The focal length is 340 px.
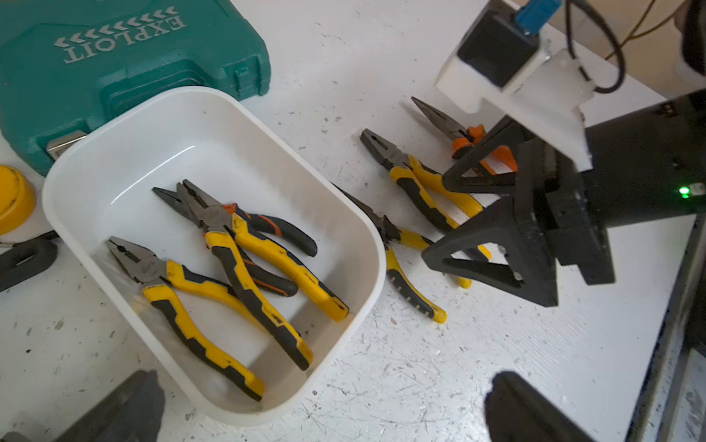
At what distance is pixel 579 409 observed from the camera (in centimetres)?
31.3

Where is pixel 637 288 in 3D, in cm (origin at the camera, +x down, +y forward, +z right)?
(6.2, 37.6, 28.7)

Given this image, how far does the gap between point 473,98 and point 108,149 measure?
28.7 cm

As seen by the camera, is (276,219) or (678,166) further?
(276,219)

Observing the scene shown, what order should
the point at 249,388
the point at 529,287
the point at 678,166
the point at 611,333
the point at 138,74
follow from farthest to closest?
1. the point at 611,333
2. the point at 138,74
3. the point at 249,388
4. the point at 529,287
5. the point at 678,166

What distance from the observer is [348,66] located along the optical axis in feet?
1.415

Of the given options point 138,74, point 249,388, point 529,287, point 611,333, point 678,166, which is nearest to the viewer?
point 678,166

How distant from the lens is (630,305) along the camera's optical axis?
0.366m

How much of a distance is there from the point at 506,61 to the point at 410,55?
326mm

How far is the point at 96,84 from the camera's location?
28.2 cm

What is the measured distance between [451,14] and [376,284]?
46.0 cm

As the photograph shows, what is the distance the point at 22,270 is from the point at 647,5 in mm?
839

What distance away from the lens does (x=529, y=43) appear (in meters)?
0.160

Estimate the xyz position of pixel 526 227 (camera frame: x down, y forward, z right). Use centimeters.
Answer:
(0.2, 19.1, 9.2)

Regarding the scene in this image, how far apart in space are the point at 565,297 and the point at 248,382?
301mm

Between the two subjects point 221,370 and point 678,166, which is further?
point 221,370

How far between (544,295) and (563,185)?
69mm

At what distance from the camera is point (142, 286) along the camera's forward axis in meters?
0.265

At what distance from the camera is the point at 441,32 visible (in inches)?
19.62

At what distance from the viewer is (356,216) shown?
280 millimetres

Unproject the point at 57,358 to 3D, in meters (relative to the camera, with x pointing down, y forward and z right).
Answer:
(0.095, 0.243, -0.219)

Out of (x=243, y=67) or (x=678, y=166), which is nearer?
(x=678, y=166)

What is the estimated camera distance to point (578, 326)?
34.5 cm
